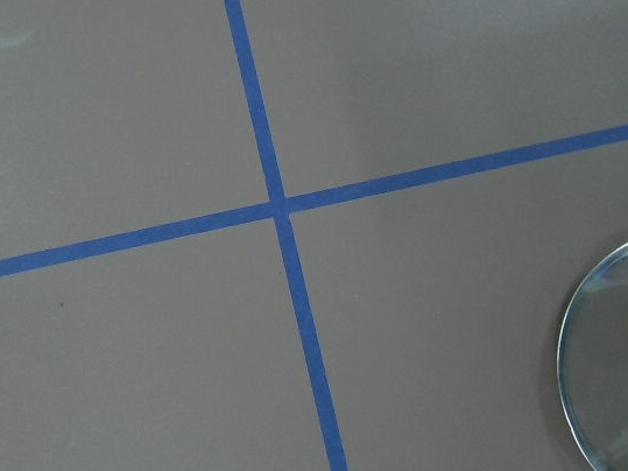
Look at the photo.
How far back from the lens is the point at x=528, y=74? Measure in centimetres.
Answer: 36.0
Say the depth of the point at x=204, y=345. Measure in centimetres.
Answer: 32.3
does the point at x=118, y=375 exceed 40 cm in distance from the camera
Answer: no
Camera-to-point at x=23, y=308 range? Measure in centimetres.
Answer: 31.8
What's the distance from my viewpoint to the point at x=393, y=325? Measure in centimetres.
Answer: 33.3
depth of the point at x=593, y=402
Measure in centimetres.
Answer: 33.5
